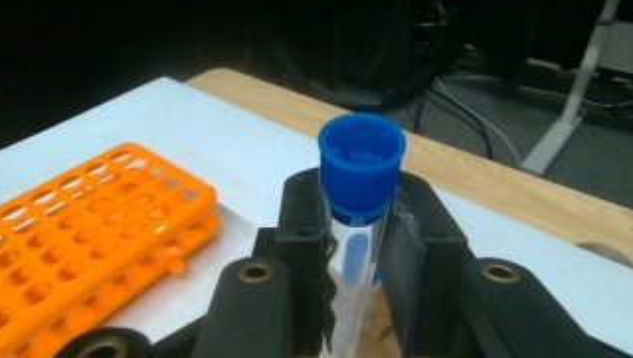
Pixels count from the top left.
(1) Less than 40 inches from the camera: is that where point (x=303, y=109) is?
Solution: Yes.
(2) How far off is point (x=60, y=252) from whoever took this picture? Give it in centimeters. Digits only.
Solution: 28.6
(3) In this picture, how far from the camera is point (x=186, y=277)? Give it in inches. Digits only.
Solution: 12.6
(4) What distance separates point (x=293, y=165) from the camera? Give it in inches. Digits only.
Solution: 16.8
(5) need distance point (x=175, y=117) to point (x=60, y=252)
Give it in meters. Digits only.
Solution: 0.255
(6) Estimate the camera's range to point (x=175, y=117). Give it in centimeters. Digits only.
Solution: 50.9
